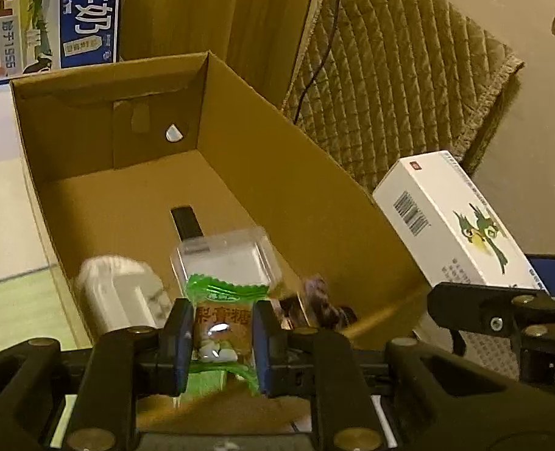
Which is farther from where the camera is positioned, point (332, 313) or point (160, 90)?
point (160, 90)

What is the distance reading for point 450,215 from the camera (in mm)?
182

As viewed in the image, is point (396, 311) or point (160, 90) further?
point (160, 90)

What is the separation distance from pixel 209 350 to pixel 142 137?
0.393m

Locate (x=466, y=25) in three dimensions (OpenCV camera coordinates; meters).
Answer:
(0.307, -0.308, 0.625)

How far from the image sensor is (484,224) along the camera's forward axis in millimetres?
187

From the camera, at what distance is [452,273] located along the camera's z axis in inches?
7.03

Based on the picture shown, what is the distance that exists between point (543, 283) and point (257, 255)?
226 millimetres

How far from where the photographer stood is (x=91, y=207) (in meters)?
0.434

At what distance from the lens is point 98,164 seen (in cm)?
46.4

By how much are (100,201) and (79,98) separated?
10.9cm

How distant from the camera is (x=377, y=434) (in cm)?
6.5

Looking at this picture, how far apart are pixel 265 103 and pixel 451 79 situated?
0.414 meters

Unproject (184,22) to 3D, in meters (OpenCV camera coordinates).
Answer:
(-0.170, -0.382, 0.783)

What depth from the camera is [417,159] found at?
0.197m

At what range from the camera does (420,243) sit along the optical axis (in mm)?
191

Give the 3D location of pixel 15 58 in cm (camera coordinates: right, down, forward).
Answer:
(-37.4, -24.1, 54.5)

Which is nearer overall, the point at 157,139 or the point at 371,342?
the point at 371,342

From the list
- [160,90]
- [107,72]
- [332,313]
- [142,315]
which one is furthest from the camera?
[160,90]

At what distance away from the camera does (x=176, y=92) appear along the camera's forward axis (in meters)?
0.463

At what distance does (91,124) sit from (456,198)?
0.367 meters

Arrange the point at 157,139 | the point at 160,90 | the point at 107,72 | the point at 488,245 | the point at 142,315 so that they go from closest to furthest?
the point at 488,245
the point at 142,315
the point at 107,72
the point at 160,90
the point at 157,139

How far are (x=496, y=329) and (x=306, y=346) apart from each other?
0.089 metres
